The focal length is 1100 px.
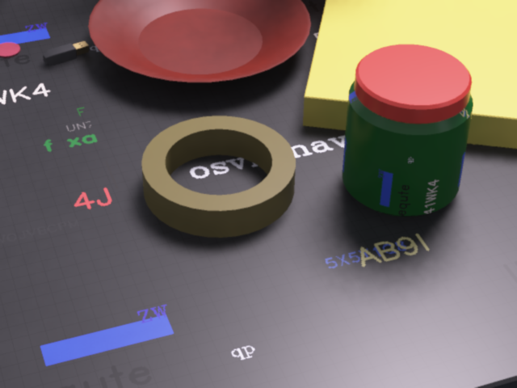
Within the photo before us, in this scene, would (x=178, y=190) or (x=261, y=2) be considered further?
(x=261, y=2)

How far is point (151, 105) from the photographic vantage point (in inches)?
34.37

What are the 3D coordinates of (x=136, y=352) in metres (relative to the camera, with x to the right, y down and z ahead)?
(-0.074, 0.096, 0.673)

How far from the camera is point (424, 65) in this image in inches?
29.49

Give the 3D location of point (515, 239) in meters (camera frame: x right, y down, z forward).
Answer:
(0.177, 0.031, 0.757)

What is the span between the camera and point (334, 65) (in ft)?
2.857

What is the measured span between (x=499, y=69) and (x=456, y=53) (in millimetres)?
38

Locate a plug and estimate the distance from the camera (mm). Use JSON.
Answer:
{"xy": [65, 52], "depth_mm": 913}

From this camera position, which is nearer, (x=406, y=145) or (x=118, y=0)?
(x=406, y=145)

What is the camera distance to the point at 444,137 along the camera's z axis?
0.728 metres

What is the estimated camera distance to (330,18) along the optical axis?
926 mm

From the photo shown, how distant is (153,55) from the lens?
3.024 ft

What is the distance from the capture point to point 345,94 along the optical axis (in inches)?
33.03

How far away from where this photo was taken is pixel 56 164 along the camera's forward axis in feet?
2.668

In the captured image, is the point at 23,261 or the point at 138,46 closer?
the point at 23,261

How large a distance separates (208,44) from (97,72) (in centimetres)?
9.8

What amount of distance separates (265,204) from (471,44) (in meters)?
0.258

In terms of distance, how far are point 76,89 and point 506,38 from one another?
35.3cm
